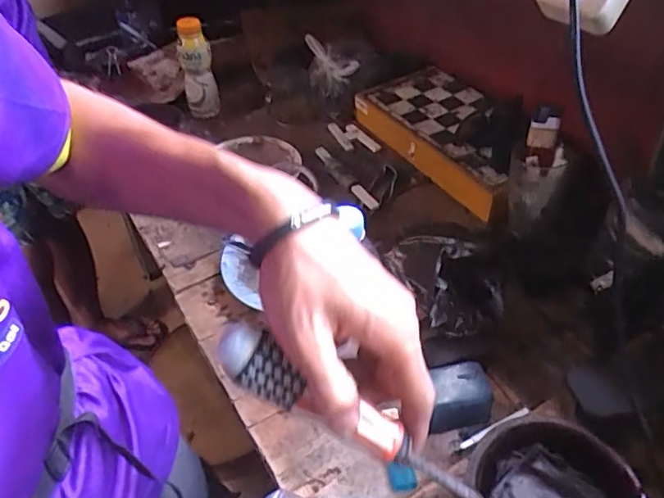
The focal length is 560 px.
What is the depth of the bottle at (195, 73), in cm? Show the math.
Edge pixels: (187, 16), (207, 118)
Real size ≈ 18.8 cm
Apparent size = √((207 - 187)² + (118 - 16)²) = 104 px
Depth = focal length · real size / apparent size = 560 · 18.8 / 104 = 101.2 cm
